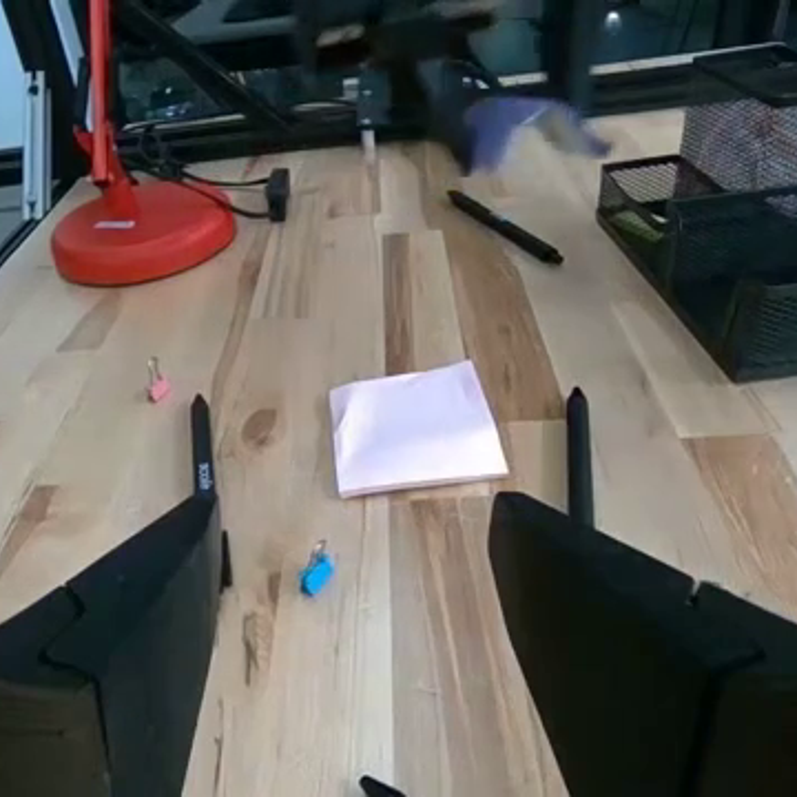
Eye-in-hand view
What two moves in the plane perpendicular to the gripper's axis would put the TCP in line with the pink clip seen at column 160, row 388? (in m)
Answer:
0.10 metres left, then 0.09 metres down.
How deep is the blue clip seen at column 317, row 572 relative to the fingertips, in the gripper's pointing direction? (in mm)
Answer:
150 millimetres.
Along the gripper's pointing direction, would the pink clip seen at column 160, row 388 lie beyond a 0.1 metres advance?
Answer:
Yes.
